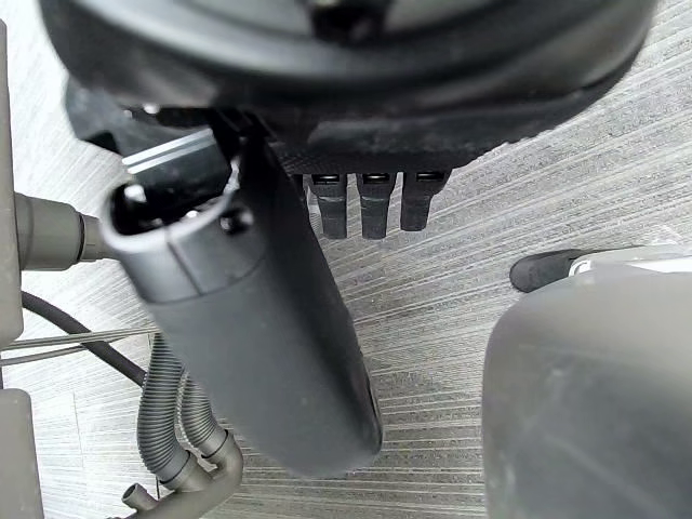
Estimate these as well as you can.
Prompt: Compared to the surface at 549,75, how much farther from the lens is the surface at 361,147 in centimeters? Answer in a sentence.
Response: From the camera, the surface at 361,147 is more distant than the surface at 549,75 by 2 cm.

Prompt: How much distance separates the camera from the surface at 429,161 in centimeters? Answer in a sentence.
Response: From where the picture was taken, the surface at 429,161 is about 9 cm away.

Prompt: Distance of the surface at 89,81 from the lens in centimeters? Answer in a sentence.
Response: The camera sees the surface at 89,81 at a depth of 5 cm.

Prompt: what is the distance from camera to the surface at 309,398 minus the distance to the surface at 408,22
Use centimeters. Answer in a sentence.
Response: The depth of the surface at 309,398 exceeds that of the surface at 408,22 by 3 cm.

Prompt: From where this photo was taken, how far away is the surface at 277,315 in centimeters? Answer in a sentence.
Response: The distance from the camera to the surface at 277,315 is 6 cm.

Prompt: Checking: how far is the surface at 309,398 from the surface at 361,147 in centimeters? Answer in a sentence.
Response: A straight line from the surface at 309,398 to the surface at 361,147 would be 5 cm long.

